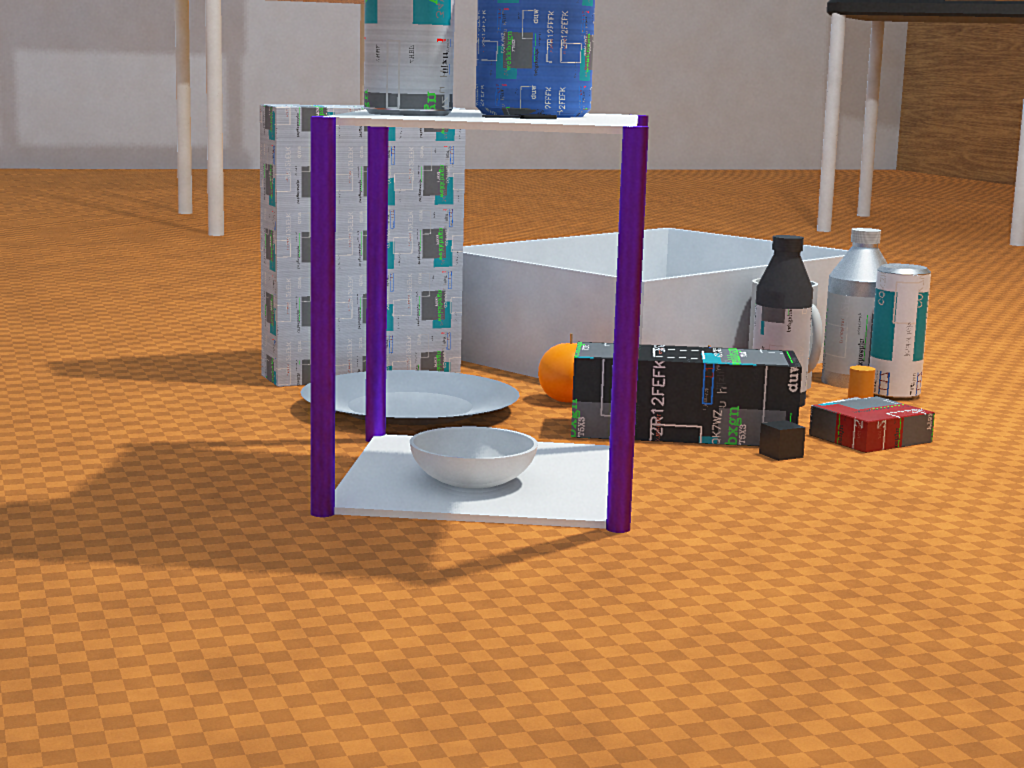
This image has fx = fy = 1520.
Q1. For this image, determine the depth of the point at (x=8, y=219).
[1] 2.91 metres
[2] 0.32 metres
[3] 1.39 metres
[4] 0.67 metres
A1. [1]

Q2. For this image, determine the depth of the key at (x=524, y=116).
[1] 0.14 metres
[2] 0.56 metres
[3] 0.28 metres
[4] 1.10 metres
A2. [4]

Q3. For this image, determine the depth of the cylinder at (x=861, y=382).
[1] 0.46 metres
[2] 1.51 metres
[3] 0.84 metres
A3. [2]

Q4. For this image, determine the depth of the box at (x=411, y=245).
[1] 0.84 metres
[2] 0.46 metres
[3] 1.55 metres
[4] 2.87 metres
A4. [3]

Q5. For this image, determine the depth of the point at (x=580, y=106).
[1] 1.15 metres
[2] 2.33 metres
A5. [1]

